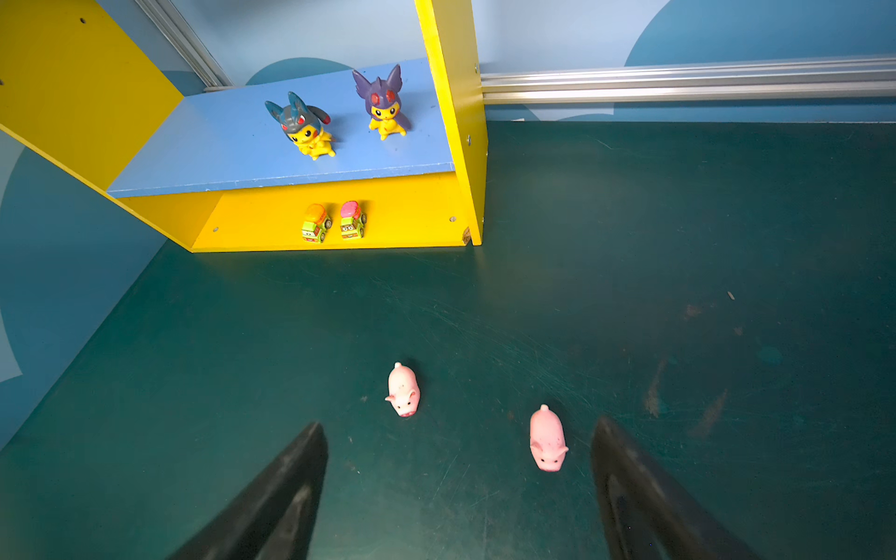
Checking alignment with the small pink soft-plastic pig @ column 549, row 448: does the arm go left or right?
right
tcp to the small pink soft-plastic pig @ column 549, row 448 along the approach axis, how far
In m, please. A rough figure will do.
0.12
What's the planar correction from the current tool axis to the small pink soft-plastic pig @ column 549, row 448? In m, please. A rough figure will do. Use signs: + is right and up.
(0.09, -0.18)
